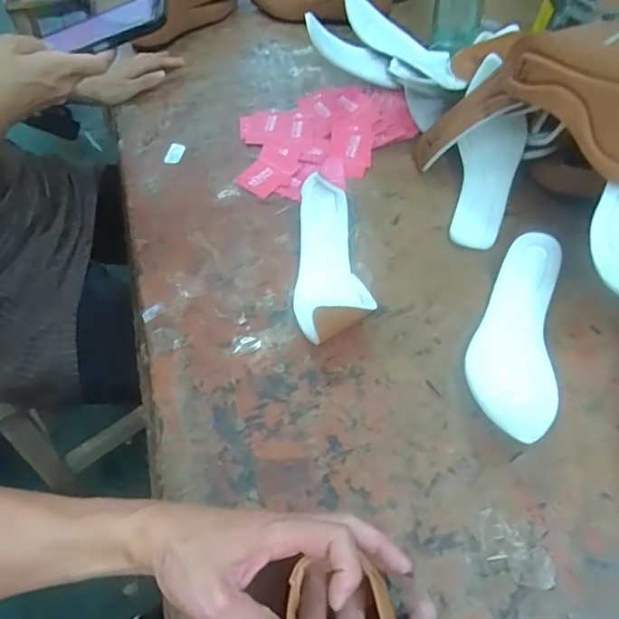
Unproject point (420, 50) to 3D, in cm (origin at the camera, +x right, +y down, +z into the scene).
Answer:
(17.3, -40.4, 84.3)

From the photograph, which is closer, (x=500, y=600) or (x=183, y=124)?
(x=500, y=600)

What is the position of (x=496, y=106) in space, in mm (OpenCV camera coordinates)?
(218, -237, 630)

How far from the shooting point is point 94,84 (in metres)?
0.770

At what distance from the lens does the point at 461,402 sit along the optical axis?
1.601ft

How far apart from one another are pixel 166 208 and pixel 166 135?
0.154 metres

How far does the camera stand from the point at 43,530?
0.328 m

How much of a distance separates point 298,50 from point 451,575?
818 millimetres

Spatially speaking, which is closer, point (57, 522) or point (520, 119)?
point (57, 522)

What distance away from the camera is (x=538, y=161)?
643mm

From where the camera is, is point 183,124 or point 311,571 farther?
point 183,124

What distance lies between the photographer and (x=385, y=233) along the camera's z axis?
626 mm

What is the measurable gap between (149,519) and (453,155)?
0.538 meters

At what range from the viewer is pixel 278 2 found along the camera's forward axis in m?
0.976

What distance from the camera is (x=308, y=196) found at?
0.614m

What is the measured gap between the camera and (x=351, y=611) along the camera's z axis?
34.6cm

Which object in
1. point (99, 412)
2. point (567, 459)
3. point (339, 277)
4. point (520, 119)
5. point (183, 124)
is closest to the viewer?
point (567, 459)

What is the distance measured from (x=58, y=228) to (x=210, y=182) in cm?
21.9

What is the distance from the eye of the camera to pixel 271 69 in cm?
87.4

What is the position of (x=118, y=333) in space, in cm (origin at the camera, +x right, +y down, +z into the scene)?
(-23.6, 3.0, 66.6)

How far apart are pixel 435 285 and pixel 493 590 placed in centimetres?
29.3

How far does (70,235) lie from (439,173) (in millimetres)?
496

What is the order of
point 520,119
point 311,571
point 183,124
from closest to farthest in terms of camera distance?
point 311,571 < point 520,119 < point 183,124
